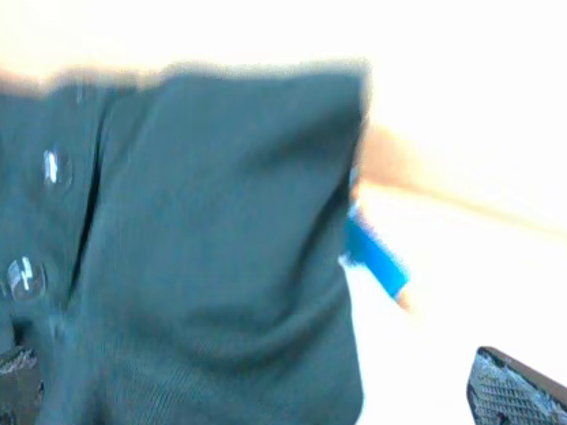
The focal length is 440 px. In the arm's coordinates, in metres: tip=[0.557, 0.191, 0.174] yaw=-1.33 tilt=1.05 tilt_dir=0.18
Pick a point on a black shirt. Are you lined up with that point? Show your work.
Black shirt: pixel (177, 266)
Where the gripper would land, going straight down: (239, 403)
Offset right in the picture: about -0.021 m
Offset up in the picture: about 0.036 m
Picture right, in the arm's axes = (cos(yaw), sin(yaw)) = (cos(-1.33), sin(-1.33)) = (0.238, -0.971)
Picture up, in the arm's axes = (-sin(yaw), cos(yaw)) = (0.971, 0.238)
Move = offset right * picture right + offset up * picture up = -0.021 * (0.238, -0.971) + 0.036 * (0.971, 0.238) = (0.030, 0.029) m
Target = tip + move = (0.557, 0.191) + (0.030, 0.029) = (0.587, 0.220) m
Length of the move = sqrt(0.030^2 + 0.029^2) = 0.042 m
Lined up (within 0.02 m)? 0.042 >= 0.02, so no
